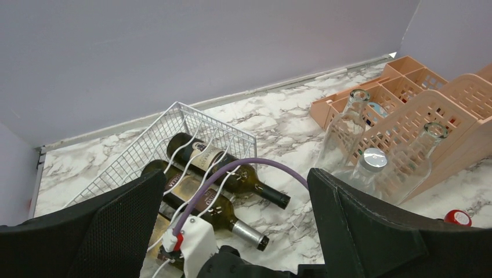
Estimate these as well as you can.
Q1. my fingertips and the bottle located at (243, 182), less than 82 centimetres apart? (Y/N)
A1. Y

